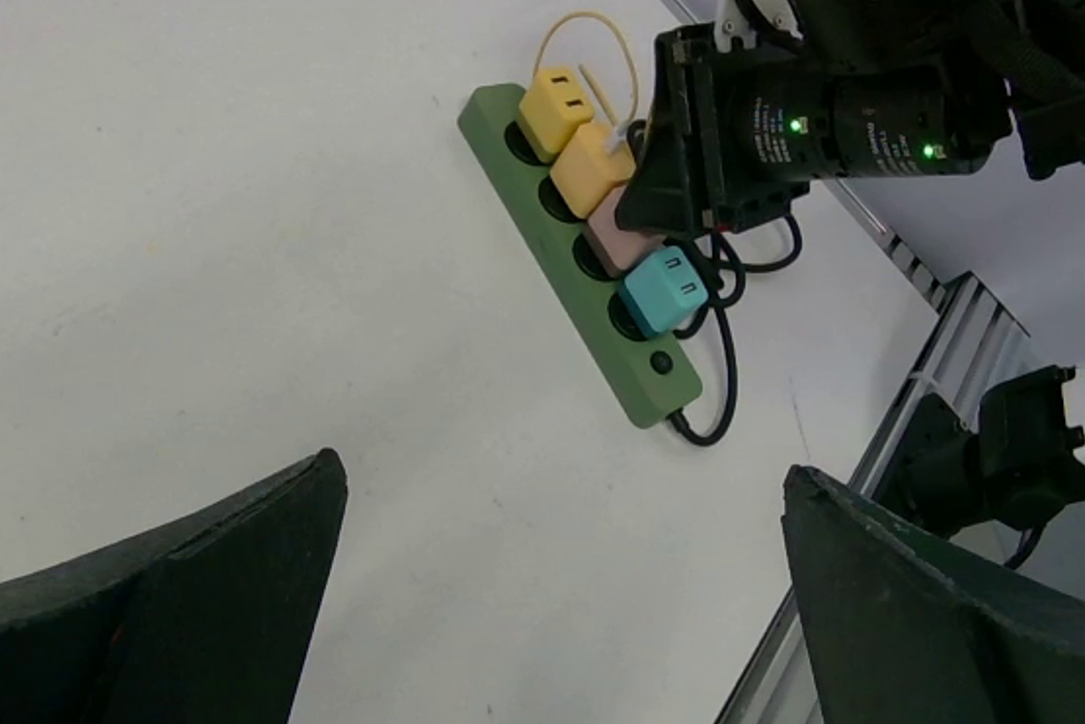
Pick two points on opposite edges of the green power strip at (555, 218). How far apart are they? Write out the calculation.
Physical size ≈ 24.6 cm
Edges: (479, 91), (672, 412)
Apparent size = √((672 − 479)² + (412 − 91)²) = 375 px
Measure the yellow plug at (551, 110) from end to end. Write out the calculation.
Physical size ≈ 4.6 cm
Edges: (527, 137), (576, 82)
Apparent size = √((576 − 527)² + (137 − 82)²) = 74 px
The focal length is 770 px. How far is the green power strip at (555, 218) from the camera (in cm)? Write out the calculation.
Distance from the camera = focal length × physical size ÷ apparent size = 770 × 24.6 ÷ 375 = 50.5 cm
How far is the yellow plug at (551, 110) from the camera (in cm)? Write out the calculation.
Distance from the camera = focal length × physical size ÷ apparent size = 770 × 4.6 ÷ 74 = 47.9 cm
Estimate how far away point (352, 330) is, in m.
0.430
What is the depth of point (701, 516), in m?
0.498
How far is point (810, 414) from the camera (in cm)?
58.4
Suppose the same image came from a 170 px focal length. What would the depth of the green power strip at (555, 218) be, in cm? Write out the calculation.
Distance from the camera = focal length × physical size ÷ apparent size = 170 × 24.6 ÷ 375 = 11.2 cm
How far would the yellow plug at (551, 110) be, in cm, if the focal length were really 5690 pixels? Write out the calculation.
Distance from the camera = focal length × physical size ÷ apparent size = 5690 × 4.6 ÷ 74 = 353.7 cm
